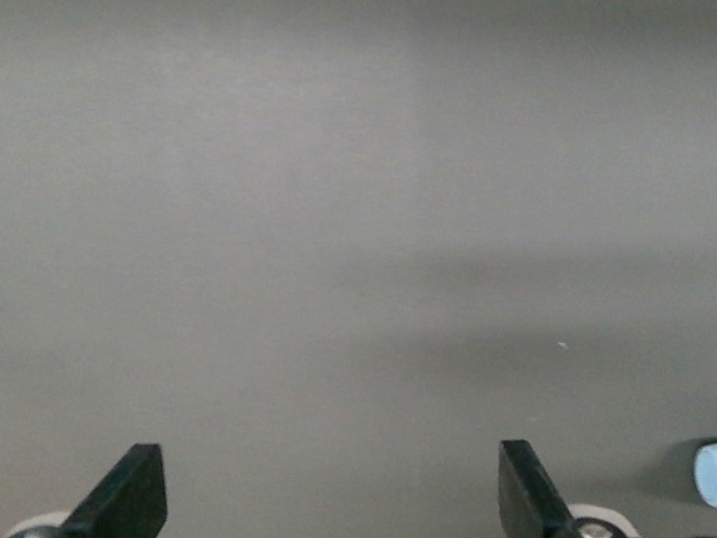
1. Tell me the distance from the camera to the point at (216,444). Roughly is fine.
55 cm
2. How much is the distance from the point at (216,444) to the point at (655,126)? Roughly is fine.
49 cm
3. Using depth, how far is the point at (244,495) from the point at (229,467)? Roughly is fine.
3 cm
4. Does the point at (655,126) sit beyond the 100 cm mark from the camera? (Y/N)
N
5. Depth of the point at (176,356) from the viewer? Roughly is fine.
53 cm
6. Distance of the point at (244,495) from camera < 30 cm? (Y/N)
N
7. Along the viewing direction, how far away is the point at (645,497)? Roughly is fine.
56 cm
